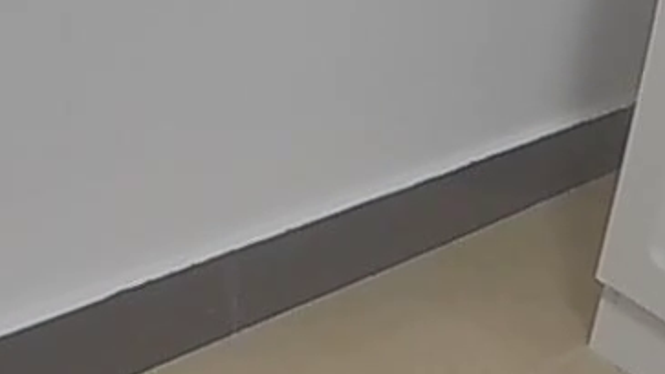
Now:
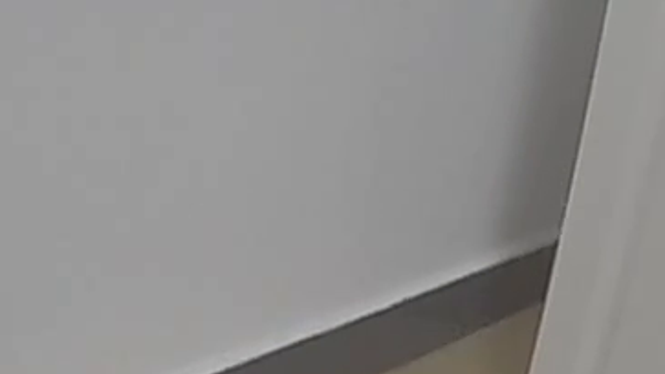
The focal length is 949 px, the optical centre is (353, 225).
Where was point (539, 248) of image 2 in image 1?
[614, 112]
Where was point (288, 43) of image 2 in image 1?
out of view
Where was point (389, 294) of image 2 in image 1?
[455, 155]
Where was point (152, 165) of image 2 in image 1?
[205, 10]
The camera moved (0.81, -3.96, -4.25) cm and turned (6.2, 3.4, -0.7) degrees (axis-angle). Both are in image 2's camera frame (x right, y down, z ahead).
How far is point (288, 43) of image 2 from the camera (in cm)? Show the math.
In image 1: out of view, so can't triangulate
Depth ~ 78.7 cm
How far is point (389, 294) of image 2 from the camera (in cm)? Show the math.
In image 1: (455, 155)
Lens distortion: small
With the camera's turn undone = (455, 155) rotated by (-6.2, -3.4, 0.7) degrees = (398, 259)
Shift in y = 259 - 294 = -35 px
Pixels from centre = 259 - 225 = 34 px
Depth = (focal length * move down - pixels from centre * move ahead) / shift = (949 * (-3.96) - 34 * (-4.25)) / (-35) = (-3758.04 - (-144.5)) / (-35) = -3613.54 / (-35) = 103.2 cm
